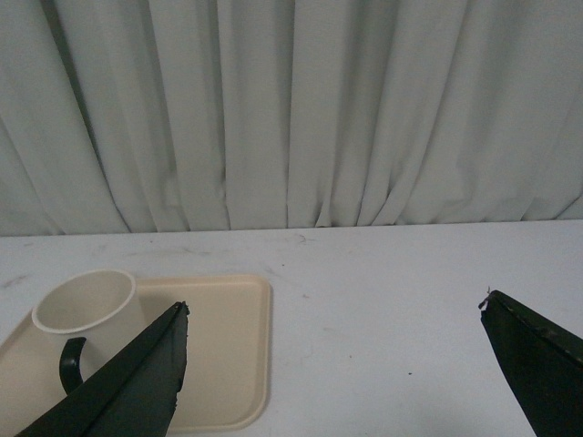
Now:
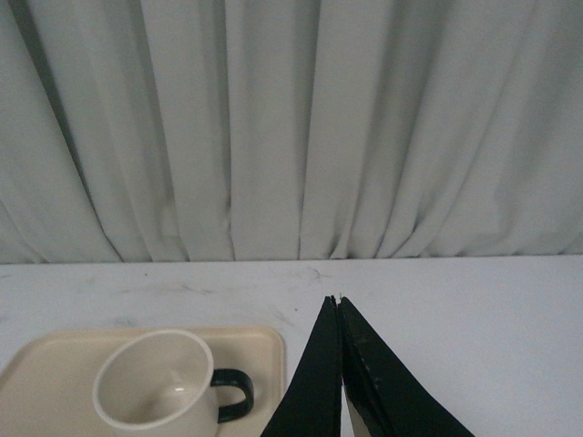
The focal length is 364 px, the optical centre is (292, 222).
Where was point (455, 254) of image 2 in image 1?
[428, 221]
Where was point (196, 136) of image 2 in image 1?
[194, 112]
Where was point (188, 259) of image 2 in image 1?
[188, 228]
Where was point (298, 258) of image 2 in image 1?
[286, 226]
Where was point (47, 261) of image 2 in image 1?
[64, 233]
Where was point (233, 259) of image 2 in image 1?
[229, 228]
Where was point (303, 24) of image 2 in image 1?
[282, 15]
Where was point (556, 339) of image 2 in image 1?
[508, 284]
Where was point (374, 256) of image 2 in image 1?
[355, 224]
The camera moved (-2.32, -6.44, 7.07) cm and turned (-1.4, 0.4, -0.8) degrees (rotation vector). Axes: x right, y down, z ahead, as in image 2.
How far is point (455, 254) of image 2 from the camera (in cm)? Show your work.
Match in image 1: (428, 221)
Lens distortion: small
With the camera's turn undone = (428, 221) rotated by (1.4, -0.4, 0.8) degrees = (425, 214)
Shift in y = 214 - 254 = -40 px
Pixels from centre = 214 - 222 = -8 px
Depth = (focal length × move down - pixels from centre × move ahead) / shift = (364 × (-6.44) - (-8) × 7.07) / (-40) = (-2344.16 - (-56.56)) / (-40) = -2287.6 / (-40) = 57.2 cm
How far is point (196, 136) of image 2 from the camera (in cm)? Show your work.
Match in image 1: (194, 112)
Lens distortion: small
With the camera's turn undone = (194, 112) rotated by (1.4, -0.4, 0.8) degrees = (192, 101)
Shift in y = 101 - 136 = -35 px
Pixels from centre = 101 - 222 = -121 px
Depth = (focal length × move down - pixels from centre × move ahead) / shift = (364 × (-6.44) - (-121) × 7.07) / (-35) = (-2344.16 - (-855.47)) / (-35) = -1488.69 / (-35) = 42.5 cm
